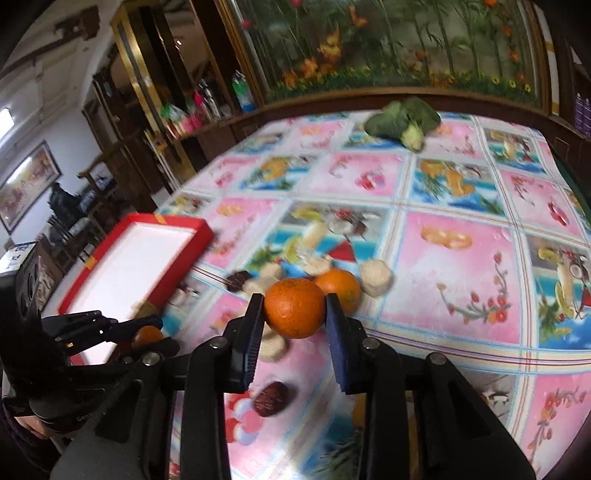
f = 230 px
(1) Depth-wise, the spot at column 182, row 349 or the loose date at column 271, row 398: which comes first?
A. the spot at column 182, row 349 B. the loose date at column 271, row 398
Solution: B
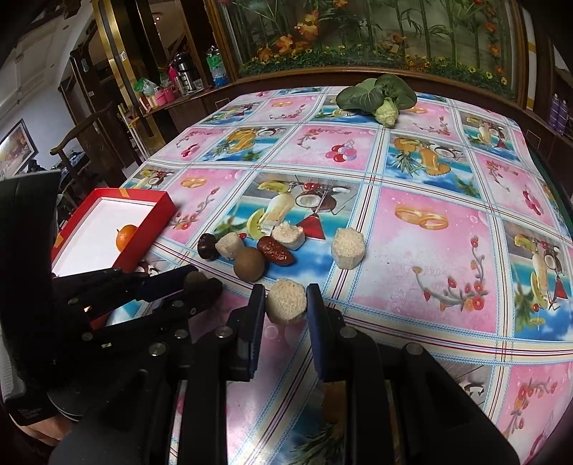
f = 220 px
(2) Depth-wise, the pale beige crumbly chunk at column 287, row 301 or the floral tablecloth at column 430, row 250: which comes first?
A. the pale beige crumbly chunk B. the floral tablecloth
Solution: A
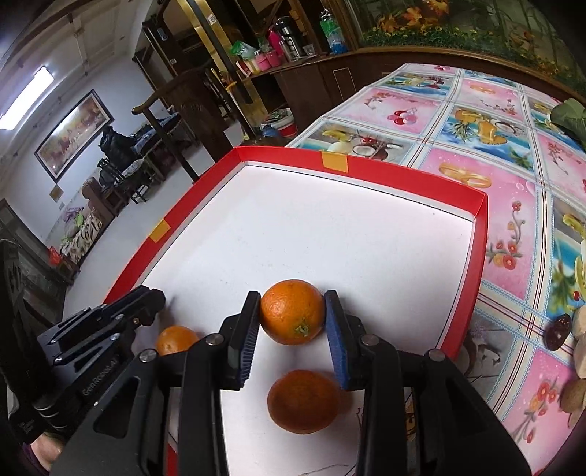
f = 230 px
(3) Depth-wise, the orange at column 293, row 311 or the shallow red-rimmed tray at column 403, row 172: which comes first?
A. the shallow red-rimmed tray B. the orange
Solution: B
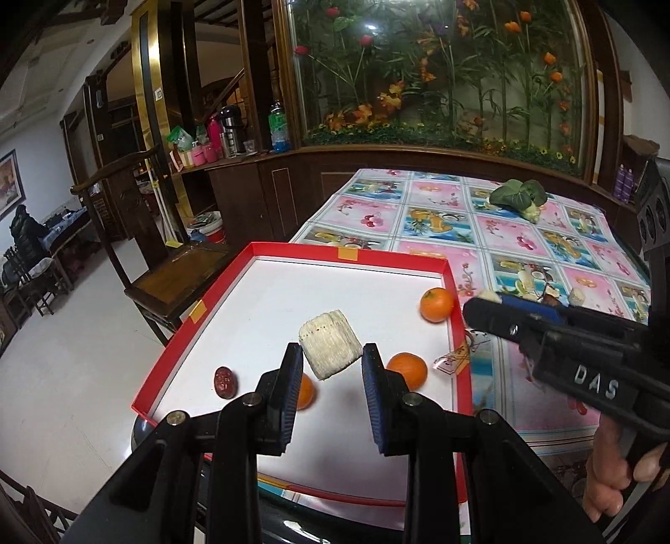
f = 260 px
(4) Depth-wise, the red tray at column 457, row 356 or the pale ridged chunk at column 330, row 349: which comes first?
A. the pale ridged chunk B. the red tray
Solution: A
